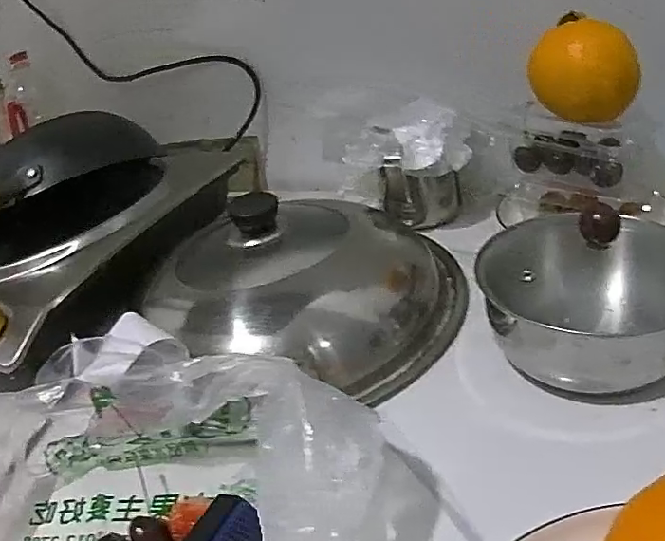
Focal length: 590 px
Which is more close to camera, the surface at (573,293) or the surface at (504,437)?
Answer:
the surface at (504,437)
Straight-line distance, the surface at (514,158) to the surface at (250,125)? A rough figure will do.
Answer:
roughly 15 in
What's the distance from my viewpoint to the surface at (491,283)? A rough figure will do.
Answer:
roughly 15 in
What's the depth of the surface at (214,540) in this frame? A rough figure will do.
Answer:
roughly 4 in
